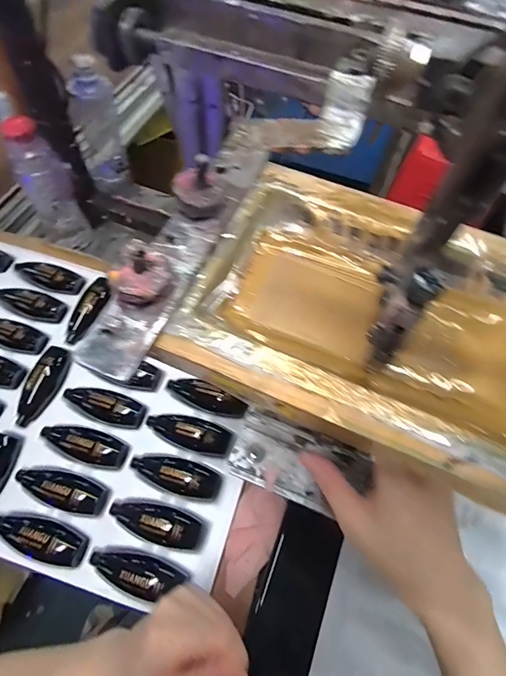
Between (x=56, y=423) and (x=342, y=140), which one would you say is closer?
(x=342, y=140)

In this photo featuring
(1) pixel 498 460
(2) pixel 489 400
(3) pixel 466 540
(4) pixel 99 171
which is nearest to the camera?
(1) pixel 498 460

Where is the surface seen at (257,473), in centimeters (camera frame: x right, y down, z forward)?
(0.4, 11.4, 33.0)

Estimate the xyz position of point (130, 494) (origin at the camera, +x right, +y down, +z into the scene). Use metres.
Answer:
(-0.139, 0.177, 0.444)

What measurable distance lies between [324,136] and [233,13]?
13.2 cm

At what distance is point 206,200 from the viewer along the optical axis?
230mm

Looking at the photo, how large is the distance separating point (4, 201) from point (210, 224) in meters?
0.692

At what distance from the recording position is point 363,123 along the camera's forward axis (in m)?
0.291

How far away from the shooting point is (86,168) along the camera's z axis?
1.958 feet

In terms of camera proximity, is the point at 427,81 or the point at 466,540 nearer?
the point at 427,81

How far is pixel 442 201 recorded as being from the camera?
0.528ft

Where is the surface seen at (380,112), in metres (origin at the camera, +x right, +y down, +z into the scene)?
(0.093, -0.165, 0.286)

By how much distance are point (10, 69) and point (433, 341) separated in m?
0.561

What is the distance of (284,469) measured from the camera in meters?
0.332

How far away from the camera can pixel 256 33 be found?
31.4cm

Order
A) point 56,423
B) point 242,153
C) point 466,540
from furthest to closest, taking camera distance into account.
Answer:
1. point 56,423
2. point 466,540
3. point 242,153

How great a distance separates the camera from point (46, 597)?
1165mm

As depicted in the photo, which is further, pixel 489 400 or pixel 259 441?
pixel 259 441

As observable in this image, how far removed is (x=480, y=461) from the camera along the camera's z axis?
0.182 m

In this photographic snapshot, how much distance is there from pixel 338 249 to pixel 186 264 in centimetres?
10.7

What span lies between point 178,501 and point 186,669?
0.692ft

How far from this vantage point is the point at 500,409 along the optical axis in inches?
8.69

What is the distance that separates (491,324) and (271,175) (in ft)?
0.572
